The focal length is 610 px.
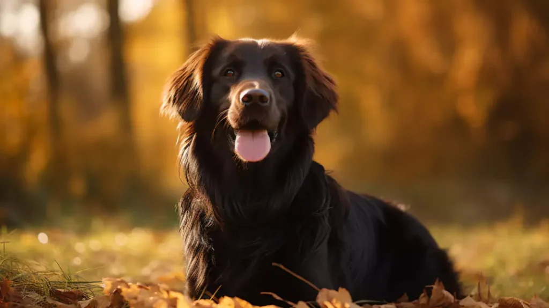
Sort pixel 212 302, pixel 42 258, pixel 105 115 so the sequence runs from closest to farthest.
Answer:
pixel 212 302, pixel 42 258, pixel 105 115

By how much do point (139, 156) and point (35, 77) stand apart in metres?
3.30

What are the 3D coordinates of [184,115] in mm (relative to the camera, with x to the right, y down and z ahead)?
(-573, -243, 3842)

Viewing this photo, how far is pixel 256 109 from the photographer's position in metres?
3.45

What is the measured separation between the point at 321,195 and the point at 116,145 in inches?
294

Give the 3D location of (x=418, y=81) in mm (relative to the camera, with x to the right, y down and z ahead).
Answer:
(3592, -1813, 15125)

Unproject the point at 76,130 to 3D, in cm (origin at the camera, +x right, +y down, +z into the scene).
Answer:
(-355, -42, 1088)

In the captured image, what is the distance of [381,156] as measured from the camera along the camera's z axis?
616 inches

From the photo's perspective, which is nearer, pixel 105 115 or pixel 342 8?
pixel 105 115

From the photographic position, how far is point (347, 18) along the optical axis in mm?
16438

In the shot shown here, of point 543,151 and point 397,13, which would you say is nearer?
point 543,151

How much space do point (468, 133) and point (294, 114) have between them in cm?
1054

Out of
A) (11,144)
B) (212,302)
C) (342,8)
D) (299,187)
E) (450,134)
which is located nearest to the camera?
(212,302)

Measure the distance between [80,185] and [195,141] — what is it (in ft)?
21.3

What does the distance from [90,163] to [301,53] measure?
275 inches

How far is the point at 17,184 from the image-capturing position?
29.1 ft

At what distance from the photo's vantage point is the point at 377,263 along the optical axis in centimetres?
441

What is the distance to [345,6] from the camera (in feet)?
54.4

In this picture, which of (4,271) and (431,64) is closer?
(4,271)

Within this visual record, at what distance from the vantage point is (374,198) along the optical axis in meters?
4.80

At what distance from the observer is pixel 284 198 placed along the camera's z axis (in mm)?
3734

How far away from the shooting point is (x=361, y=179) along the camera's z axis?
1548 centimetres

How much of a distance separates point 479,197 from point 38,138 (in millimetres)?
8169
